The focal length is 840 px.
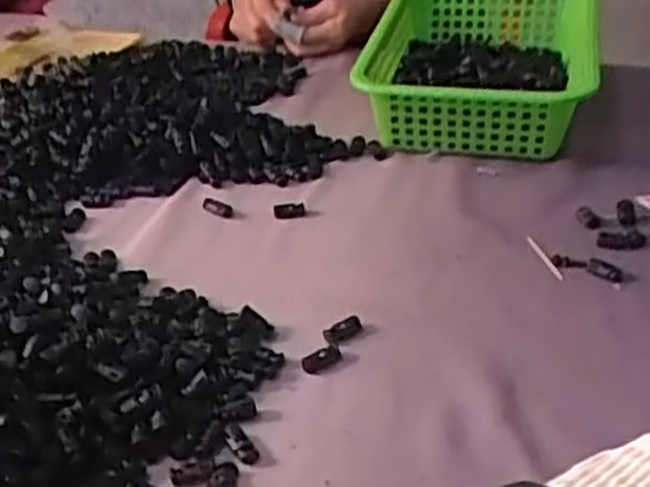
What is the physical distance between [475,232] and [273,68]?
42.3 cm

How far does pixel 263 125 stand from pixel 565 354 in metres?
0.41

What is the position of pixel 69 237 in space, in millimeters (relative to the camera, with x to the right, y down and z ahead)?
(-222, -5, 724)

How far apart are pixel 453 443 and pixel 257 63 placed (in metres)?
0.67

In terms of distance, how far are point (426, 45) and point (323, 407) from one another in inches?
22.78

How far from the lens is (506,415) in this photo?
1.711ft

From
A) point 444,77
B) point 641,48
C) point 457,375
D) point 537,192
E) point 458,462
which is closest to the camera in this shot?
point 458,462

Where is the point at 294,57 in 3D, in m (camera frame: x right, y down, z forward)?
(-0.038, -0.230, 1.054)

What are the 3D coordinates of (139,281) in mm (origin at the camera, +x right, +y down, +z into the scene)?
(-147, 30, 660)

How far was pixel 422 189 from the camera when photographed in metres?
0.78

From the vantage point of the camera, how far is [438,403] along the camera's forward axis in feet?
1.75

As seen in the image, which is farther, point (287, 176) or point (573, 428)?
point (287, 176)

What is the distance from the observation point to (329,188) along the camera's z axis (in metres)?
0.78

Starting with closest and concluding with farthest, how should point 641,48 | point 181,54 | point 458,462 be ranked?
point 458,462, point 181,54, point 641,48

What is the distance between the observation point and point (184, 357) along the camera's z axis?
54.8 centimetres

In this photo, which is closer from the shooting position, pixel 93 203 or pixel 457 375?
pixel 457 375

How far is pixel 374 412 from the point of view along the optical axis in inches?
21.02

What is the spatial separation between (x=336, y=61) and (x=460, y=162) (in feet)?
0.95

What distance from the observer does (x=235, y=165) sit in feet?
2.62

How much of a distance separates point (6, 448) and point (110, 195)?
1.200 feet

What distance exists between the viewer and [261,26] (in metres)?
1.08

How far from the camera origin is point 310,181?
0.80 metres

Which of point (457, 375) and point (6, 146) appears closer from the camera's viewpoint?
point (457, 375)
